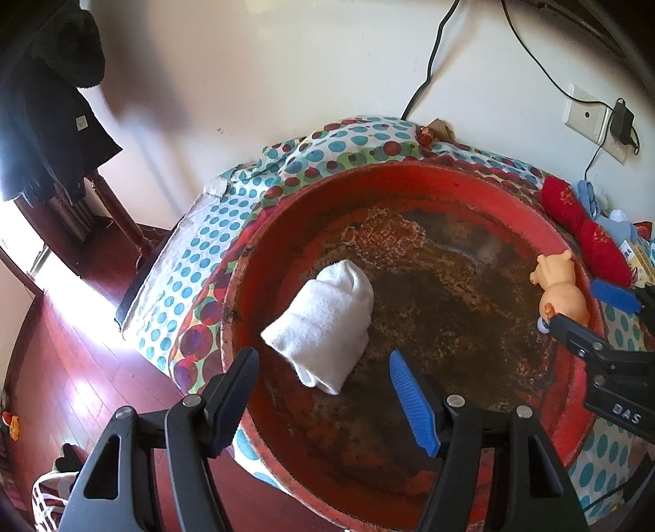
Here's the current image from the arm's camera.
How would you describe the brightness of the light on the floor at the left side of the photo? Bright, with strong glare
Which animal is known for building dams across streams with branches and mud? The beaver
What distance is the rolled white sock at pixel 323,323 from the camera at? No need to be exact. 14 cm
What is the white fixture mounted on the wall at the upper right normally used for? Supplying electrical power
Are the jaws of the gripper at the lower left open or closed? The jaws of the lower-left gripper are open.
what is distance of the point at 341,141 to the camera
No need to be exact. 32 cm
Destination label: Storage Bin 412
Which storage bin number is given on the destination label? Bin 412
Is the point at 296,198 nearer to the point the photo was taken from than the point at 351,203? yes
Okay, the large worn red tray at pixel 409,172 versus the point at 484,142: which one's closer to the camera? the large worn red tray at pixel 409,172
